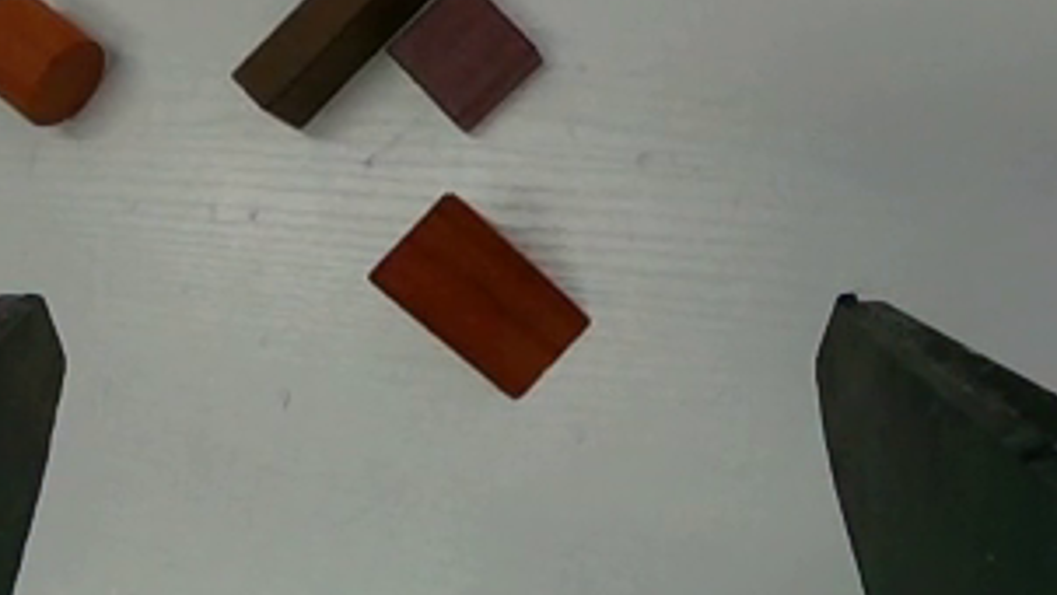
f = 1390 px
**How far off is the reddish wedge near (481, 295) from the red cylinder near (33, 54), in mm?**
140

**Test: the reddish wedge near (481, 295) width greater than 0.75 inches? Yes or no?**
Yes

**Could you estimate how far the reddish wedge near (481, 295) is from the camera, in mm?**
344

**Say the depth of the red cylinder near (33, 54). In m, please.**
0.377

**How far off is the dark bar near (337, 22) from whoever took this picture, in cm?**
35.8

